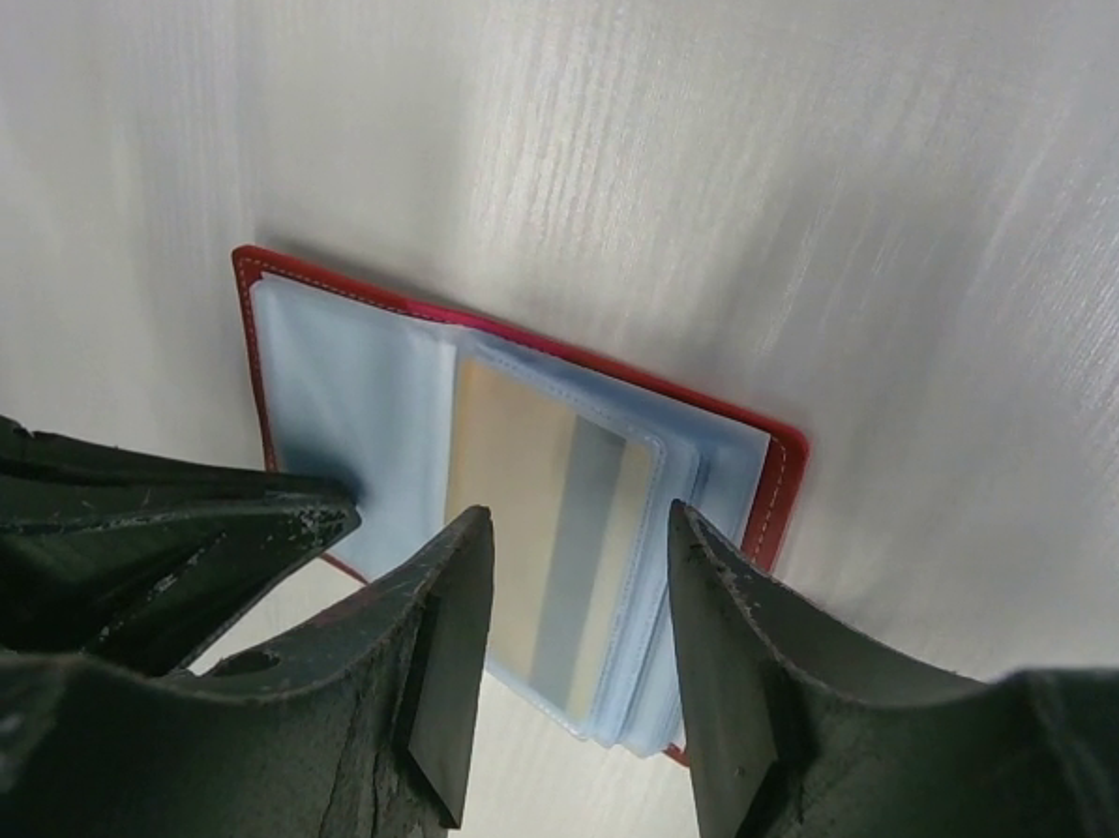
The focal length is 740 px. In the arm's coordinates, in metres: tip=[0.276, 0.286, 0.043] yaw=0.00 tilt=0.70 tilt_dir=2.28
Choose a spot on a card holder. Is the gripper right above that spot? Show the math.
Card holder: at (439, 409)
Where the gripper would land: (616, 489)
Error right in the picture: about -0.052 m
Error up in the picture: about 0.009 m
Picture right, in the arm's axes = (cos(yaw), sin(yaw)) = (cos(0.00), sin(0.00)) = (1.000, 0.000)
Picture up, in the arm's axes = (-sin(yaw), cos(yaw)) = (0.000, 1.000)
Move = error right * picture right + error up * picture up = -0.052 * (1.000, 0.000) + 0.009 * (0.000, 1.000) = (-0.052, 0.009) m
Goal = tip + move = (0.276, 0.286) + (-0.052, 0.009) = (0.224, 0.295) m
Length of the move = sqrt((-0.052)^2 + 0.009^2) = 0.053 m
Lined up (within 0.02 m)? 0.053 >= 0.02, so no
